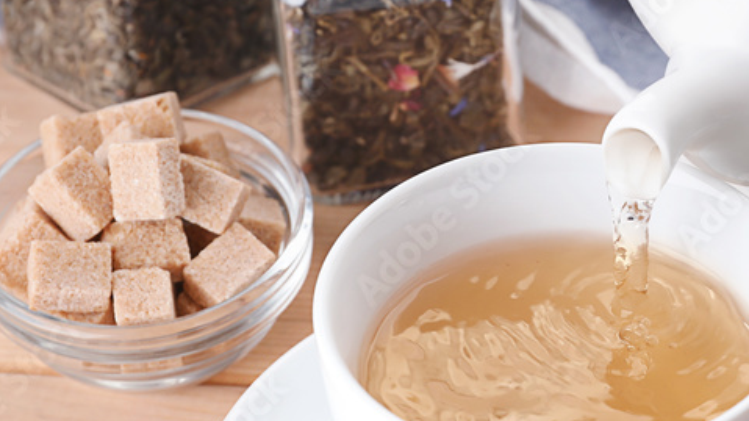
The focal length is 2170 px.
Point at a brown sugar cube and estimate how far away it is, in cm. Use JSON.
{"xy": [17, 246], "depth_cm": 50.3}
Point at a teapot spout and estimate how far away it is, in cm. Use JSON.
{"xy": [720, 129], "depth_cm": 43.4}
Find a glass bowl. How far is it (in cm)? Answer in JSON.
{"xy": [152, 341], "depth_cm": 49.6}
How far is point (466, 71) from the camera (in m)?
0.555
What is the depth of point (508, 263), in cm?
48.1
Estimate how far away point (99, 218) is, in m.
0.507
